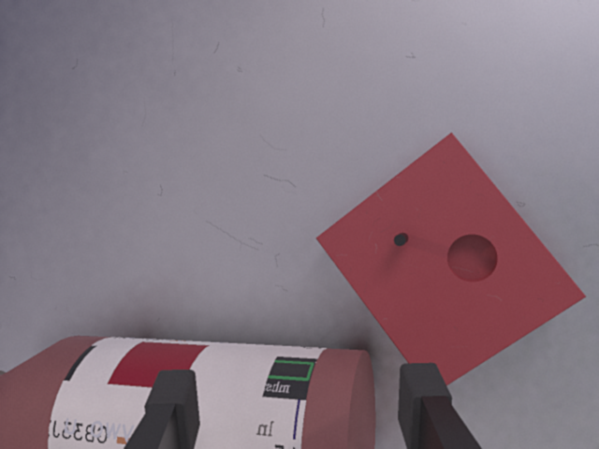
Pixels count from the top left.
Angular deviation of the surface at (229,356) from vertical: 16°
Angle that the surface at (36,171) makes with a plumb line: 90°
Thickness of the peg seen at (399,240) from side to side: 0.4 centimeters
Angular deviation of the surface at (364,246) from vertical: 90°
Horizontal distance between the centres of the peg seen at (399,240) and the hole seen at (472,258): 2.5 centimeters
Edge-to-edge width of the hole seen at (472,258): 1.7 centimeters
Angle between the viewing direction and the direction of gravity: 16°
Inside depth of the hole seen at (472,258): 0.6 centimeters
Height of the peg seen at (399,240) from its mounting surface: 1.2 centimeters
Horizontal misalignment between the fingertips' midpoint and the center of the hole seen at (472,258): 6.4 centimeters
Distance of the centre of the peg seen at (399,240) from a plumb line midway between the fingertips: 5.2 centimeters
